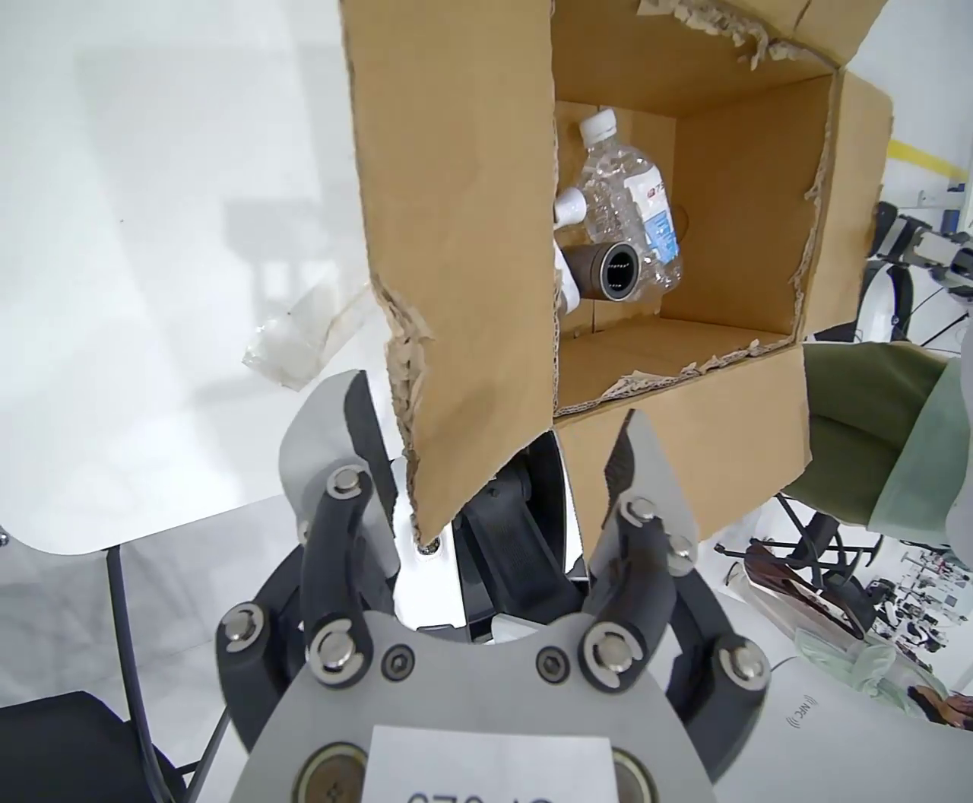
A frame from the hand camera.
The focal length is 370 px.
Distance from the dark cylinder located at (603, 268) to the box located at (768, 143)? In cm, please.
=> 19.9 cm
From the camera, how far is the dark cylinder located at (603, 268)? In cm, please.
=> 29.8 cm
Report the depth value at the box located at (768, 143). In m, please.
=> 0.301 m
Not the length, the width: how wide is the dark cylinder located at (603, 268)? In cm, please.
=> 5.9 cm
